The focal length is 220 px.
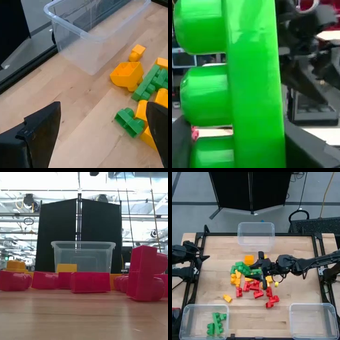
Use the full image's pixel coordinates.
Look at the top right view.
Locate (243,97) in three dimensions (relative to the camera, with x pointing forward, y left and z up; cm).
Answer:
(8.3, 0.5, -0.5)

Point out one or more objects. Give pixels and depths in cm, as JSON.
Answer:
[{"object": "long green block", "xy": [229, 85], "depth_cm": 8.3}]

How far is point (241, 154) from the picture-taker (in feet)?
0.27

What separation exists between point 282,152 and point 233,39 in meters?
0.04

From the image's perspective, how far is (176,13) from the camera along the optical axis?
8.9 cm

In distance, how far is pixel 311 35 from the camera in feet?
1.28

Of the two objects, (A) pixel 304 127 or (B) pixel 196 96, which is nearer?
(B) pixel 196 96

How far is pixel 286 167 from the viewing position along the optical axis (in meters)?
0.09

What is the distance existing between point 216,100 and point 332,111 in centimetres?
255.6

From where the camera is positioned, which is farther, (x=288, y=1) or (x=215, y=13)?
(x=288, y=1)

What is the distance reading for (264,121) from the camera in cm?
8.3

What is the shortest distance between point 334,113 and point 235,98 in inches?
101.32

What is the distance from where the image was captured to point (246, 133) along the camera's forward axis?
0.270ft

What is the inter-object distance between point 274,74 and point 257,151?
2.9 cm

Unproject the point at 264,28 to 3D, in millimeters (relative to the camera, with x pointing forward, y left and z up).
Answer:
(84, -3, 21)

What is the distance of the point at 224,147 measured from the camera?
8.8 cm

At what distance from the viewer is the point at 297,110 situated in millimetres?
2396
